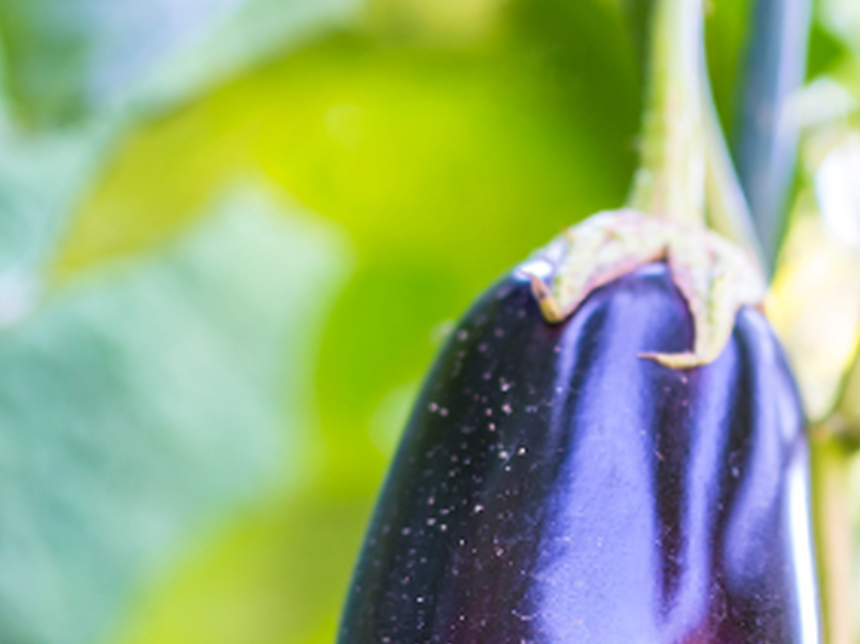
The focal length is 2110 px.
Q1. Give me the depth of the plant stalk @ <675, 93>. No need to be exact.
A1. Somewhere near 424 millimetres.

Q2. What is the direct line distance between the eggplant calyx @ <638, 248> and point <422, 615>? No need to be exact.
A2. Looks like 89 millimetres.

Q3. Point <718, 392> — depth? No need to be exact.
A3. About 380 millimetres from the camera.

Q4. depth from camera for the eggplant calyx @ <638, 248>
No need to be exact.
A4. The eggplant calyx @ <638, 248> sits about 403 millimetres away.

Q5. Tell me how far into the scene point <574, 288> sits, measured from the camera. No need to be exact.
A5. 388 millimetres, roughly.

Q6. Depth reading at point <422, 615>? No need to be exact.
A6. It's about 359 millimetres away.

